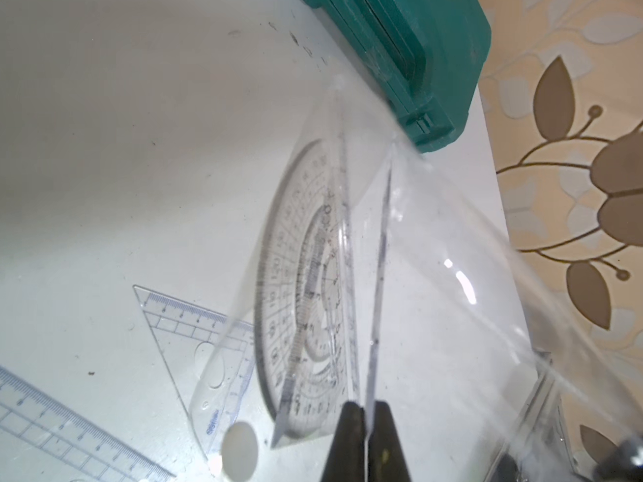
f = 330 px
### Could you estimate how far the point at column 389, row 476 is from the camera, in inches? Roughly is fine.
about 3 inches

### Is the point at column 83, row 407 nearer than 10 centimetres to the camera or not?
nope

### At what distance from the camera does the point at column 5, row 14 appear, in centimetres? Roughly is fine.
about 18 centimetres

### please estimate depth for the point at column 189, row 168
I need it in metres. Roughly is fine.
about 0.22 metres

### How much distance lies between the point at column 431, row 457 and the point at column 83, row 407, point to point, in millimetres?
about 301 millimetres

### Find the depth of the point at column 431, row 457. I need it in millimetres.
about 327 millimetres

